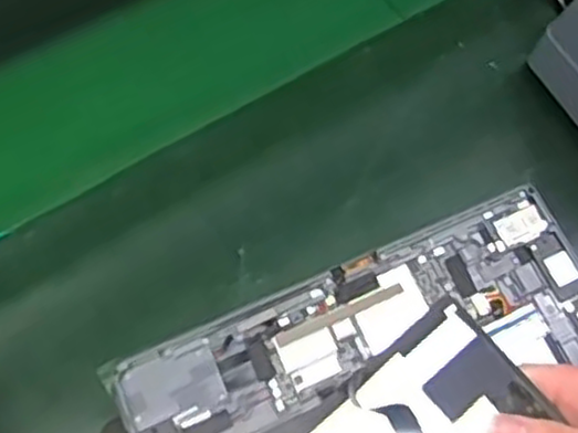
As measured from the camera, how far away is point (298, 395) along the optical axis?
42.3 centimetres

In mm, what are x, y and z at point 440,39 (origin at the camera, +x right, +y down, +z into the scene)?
(112, -131, 557)

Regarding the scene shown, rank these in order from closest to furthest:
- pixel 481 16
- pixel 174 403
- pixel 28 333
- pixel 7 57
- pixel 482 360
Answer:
pixel 482 360 → pixel 174 403 → pixel 28 333 → pixel 481 16 → pixel 7 57

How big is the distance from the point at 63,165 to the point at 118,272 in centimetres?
19.6

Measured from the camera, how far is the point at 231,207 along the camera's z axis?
51.9cm

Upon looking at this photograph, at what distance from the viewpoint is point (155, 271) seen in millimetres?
507

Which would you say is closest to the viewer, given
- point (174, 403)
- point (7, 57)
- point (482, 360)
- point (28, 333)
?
point (482, 360)

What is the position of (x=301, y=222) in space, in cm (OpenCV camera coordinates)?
(0.9, 0.3, 51.6)

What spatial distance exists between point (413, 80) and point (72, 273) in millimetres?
258

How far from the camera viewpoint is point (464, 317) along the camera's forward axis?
0.38 meters

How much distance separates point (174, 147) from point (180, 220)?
5.0 centimetres

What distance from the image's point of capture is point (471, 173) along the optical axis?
0.51 metres

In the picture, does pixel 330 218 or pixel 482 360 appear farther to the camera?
pixel 330 218

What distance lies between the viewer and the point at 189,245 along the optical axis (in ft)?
1.68

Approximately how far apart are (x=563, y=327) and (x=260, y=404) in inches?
6.63

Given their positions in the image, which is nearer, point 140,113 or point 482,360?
point 482,360

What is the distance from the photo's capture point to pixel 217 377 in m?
0.43

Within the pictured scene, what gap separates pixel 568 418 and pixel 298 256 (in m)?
0.20

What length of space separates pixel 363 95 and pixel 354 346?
18.9 centimetres

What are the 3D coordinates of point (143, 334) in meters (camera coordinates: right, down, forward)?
(-0.085, 0.069, 0.492)

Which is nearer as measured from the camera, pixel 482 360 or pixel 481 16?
pixel 482 360

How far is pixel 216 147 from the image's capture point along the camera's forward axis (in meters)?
0.53

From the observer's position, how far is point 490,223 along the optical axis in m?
0.45
